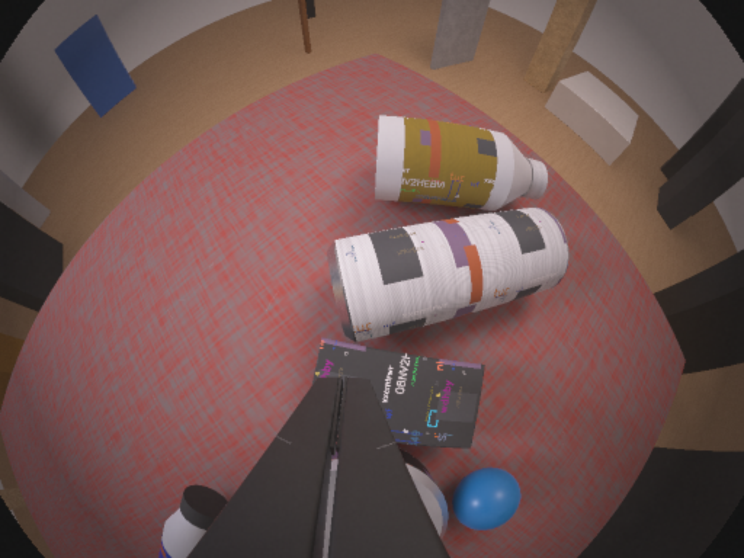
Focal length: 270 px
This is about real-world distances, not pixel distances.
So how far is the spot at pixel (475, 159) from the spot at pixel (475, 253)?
0.063 m.
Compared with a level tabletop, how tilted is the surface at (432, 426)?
0 deg.
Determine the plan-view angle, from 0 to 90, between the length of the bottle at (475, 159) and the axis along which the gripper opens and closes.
2 deg.
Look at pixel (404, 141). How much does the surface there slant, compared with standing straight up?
67 deg.
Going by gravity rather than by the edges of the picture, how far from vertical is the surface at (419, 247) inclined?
79 deg.
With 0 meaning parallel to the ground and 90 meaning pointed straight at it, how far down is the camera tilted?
71 deg.
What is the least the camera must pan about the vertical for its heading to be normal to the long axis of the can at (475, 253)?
13 deg.
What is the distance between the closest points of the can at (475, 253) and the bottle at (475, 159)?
0.008 m.
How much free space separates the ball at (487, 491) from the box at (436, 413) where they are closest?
0.023 m.
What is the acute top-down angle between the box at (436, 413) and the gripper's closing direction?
10 deg.
